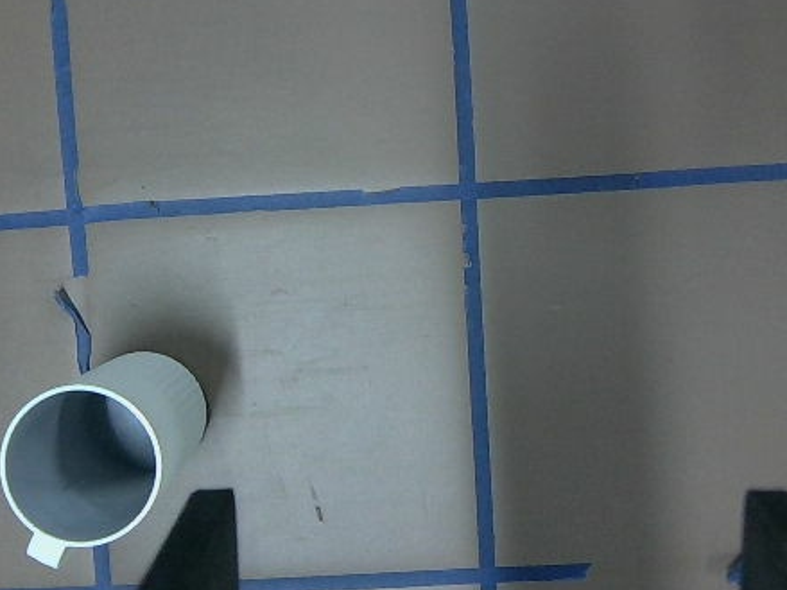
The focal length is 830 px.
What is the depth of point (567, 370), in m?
0.505
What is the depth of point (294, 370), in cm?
50.8
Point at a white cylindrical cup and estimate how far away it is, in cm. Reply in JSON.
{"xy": [88, 454], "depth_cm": 49.0}
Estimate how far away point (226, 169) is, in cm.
50.2
